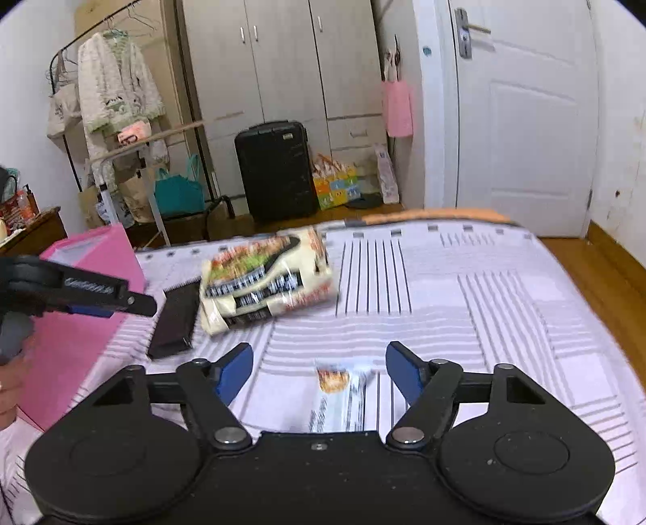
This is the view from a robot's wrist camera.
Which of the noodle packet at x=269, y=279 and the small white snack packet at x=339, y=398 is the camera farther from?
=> the noodle packet
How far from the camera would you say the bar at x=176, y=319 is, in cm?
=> roughly 29.7 cm
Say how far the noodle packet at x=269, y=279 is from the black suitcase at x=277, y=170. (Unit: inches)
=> roughly 50.5 in
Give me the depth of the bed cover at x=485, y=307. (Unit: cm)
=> roughly 26.2 cm
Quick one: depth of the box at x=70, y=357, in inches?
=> roughly 9.5 in
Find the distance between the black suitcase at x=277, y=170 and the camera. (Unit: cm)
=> roughly 144.1 cm
